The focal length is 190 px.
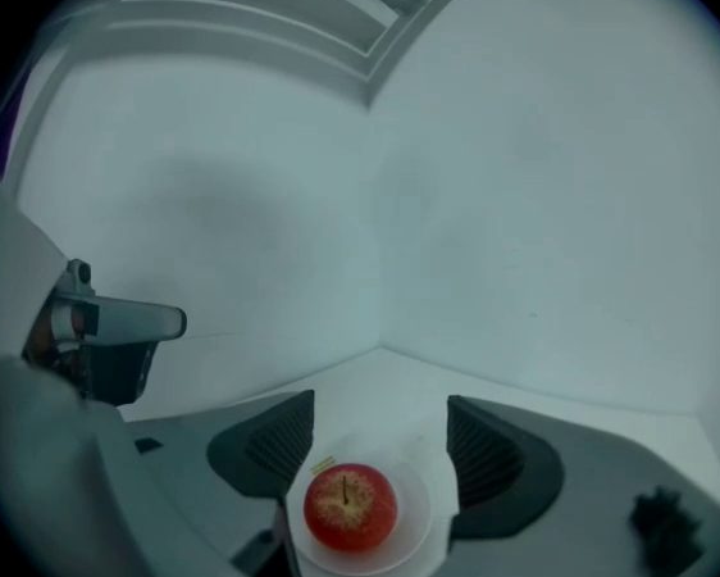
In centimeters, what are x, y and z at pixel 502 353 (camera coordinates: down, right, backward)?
(12.7, 28.0, -31.0)

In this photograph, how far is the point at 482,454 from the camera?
0.160 ft

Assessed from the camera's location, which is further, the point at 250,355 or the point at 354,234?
the point at 354,234

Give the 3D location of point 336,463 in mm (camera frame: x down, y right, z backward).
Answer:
(231, -37, -203)

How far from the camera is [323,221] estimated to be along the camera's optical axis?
0.486 metres

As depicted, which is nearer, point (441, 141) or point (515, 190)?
point (515, 190)

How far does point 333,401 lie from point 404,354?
25.6 centimetres

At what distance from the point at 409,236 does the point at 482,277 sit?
212mm

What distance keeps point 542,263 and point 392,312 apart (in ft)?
1.280

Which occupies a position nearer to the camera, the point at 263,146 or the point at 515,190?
the point at 515,190

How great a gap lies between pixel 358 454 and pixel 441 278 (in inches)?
14.76

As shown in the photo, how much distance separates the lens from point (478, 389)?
1.020ft

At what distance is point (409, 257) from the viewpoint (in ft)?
1.594

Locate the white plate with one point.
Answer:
[411, 536]

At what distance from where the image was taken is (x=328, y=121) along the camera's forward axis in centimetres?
47.3

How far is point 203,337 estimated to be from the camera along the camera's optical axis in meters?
0.332

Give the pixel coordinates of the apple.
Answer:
[350, 505]

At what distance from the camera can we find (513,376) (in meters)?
0.290

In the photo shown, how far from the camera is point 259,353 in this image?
15.78 inches
